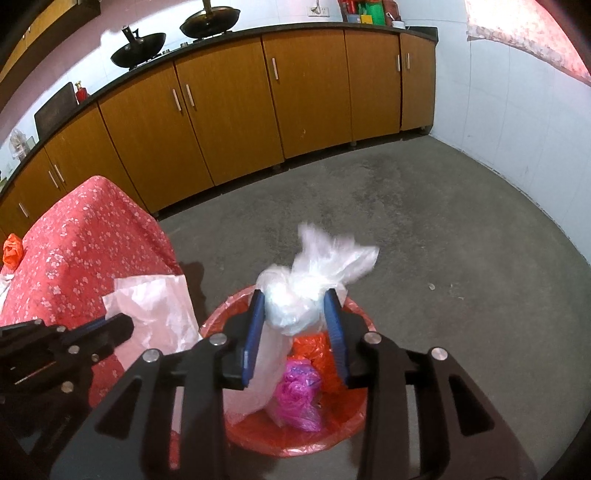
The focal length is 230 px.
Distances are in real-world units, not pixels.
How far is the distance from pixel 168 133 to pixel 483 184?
158.3cm

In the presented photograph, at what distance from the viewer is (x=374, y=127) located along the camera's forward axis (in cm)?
115.1

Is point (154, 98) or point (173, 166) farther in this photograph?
point (173, 166)

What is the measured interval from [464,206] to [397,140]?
72.9cm

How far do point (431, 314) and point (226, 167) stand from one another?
1.026m

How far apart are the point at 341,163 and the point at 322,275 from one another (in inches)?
44.12

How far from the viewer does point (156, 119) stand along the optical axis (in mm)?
726

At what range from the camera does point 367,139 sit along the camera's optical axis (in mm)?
1313

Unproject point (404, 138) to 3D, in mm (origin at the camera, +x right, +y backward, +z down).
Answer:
(752, -1302, -697)

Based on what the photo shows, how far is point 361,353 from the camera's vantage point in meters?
0.073

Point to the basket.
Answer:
[332, 439]

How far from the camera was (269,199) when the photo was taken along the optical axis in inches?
39.69

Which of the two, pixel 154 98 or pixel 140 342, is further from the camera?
pixel 154 98

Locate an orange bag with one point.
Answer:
(12,252)

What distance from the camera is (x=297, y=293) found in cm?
11.8

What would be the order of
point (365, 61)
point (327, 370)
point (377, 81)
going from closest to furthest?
point (327, 370)
point (365, 61)
point (377, 81)

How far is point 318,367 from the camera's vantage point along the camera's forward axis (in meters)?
0.344

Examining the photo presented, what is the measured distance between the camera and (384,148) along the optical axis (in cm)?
122.1

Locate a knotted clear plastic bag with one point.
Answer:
(295, 306)

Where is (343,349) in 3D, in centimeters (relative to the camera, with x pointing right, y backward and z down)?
(1.8, -7.6, 4.1)
